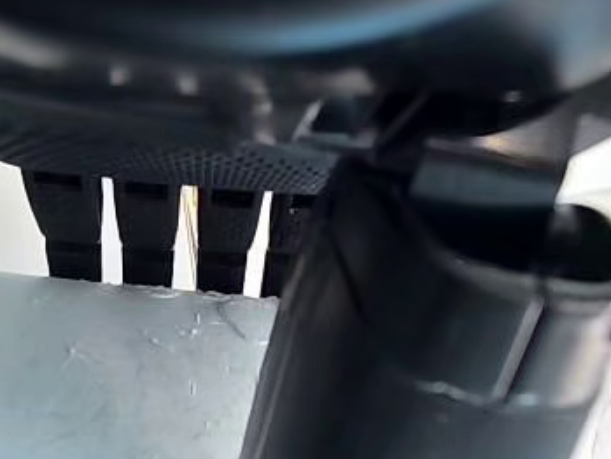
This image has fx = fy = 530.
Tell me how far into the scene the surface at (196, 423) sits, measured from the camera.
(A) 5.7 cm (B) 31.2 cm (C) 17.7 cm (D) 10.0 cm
(D) 10.0 cm
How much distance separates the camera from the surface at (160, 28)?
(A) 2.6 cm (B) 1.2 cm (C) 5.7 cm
(C) 5.7 cm
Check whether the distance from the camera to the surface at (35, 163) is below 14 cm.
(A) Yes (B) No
(A) Yes
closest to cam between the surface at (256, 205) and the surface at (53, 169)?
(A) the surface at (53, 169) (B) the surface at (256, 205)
(A) the surface at (53, 169)
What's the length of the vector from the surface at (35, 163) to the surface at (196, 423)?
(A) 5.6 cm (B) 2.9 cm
(A) 5.6 cm
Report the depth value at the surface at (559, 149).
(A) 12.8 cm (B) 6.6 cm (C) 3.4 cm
(B) 6.6 cm
